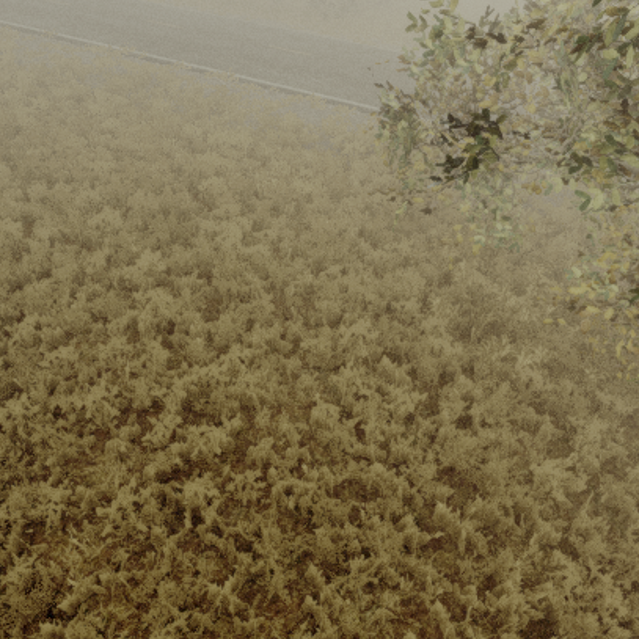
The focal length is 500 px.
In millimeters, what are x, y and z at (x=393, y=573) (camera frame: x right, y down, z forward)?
(759, 2623, 5485)

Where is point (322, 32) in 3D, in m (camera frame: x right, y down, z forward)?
(0.14, -13.52, 22.61)

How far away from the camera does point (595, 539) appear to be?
607 cm

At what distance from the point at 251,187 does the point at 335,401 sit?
550cm

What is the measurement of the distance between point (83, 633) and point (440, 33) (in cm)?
684

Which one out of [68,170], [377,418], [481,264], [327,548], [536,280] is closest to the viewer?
[327,548]

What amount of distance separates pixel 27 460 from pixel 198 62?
1547cm

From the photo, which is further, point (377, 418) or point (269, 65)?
point (269, 65)

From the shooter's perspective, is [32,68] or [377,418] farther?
[32,68]

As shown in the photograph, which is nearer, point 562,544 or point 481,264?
point 562,544

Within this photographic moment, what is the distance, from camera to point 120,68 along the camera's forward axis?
16.4 metres

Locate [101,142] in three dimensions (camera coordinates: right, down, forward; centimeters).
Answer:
(-548, -448, 1212)

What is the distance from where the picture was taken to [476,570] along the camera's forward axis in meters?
5.78

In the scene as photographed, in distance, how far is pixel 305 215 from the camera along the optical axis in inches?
416

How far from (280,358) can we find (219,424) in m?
1.33

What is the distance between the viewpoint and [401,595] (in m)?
5.65

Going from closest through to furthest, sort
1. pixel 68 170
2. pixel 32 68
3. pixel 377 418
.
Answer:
pixel 377 418 < pixel 68 170 < pixel 32 68

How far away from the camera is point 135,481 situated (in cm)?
616

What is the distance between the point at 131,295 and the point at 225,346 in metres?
1.97

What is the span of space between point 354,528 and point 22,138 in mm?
11780

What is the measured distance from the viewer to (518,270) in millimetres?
9241

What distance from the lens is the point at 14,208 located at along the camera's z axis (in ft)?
31.5

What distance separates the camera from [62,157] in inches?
430
